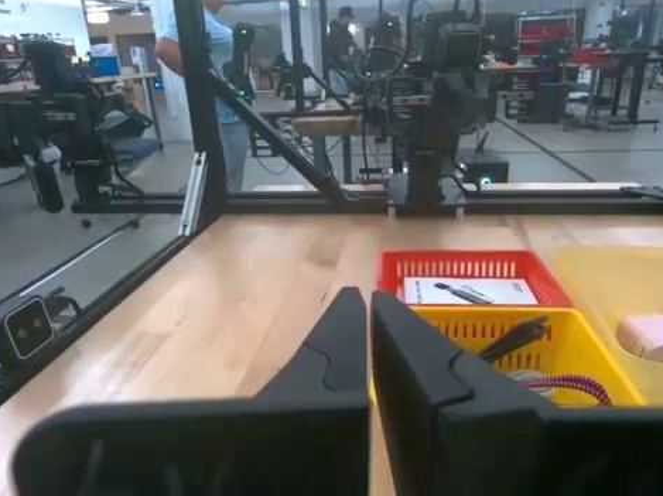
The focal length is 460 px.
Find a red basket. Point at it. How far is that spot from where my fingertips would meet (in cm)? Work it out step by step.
Where the fingertips would meet: at (380, 319), depth: about 10.9 cm
Red basket: at (403, 263), depth: about 47.3 cm
Forward = object depth - fingertip depth = 47.3 - 10.9 = 36.4 cm
Right of the fingertips: about 5.9 cm
Down from the fingertips: about 0.4 cm
Straight-line distance = sqrt(forward^2 + right^2 + down^2) = sqrt(36.4^2 + 5.9^2 + 0.4^2) = 36.9 cm
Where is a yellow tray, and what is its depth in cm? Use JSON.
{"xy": [621, 283], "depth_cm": 43.3}
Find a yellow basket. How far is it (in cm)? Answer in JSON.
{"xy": [567, 352], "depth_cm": 34.7}
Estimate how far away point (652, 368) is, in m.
0.279
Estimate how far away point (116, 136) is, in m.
0.880
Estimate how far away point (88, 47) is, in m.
4.352
